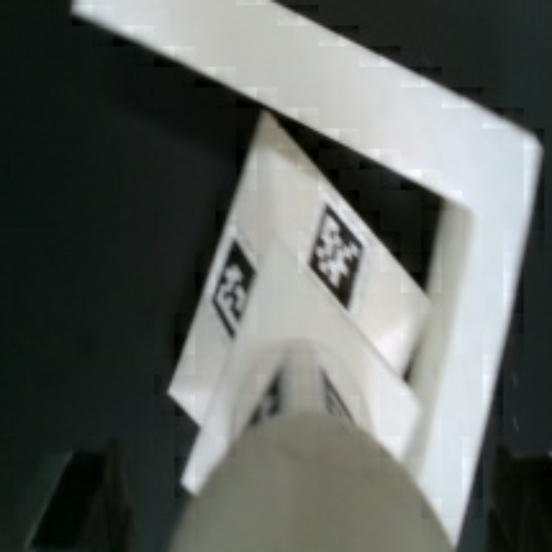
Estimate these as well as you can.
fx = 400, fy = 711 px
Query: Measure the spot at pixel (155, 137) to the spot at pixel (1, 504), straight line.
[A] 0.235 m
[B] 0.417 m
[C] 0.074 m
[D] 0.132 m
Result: D
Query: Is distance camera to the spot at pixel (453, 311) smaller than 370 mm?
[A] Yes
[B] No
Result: A
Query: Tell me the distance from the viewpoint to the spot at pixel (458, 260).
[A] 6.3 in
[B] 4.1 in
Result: A
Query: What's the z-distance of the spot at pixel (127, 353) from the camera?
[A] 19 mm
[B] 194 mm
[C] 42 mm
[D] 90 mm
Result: B
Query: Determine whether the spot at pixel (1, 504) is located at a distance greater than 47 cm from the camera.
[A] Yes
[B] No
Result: B
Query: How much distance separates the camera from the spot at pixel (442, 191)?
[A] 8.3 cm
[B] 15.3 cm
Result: B
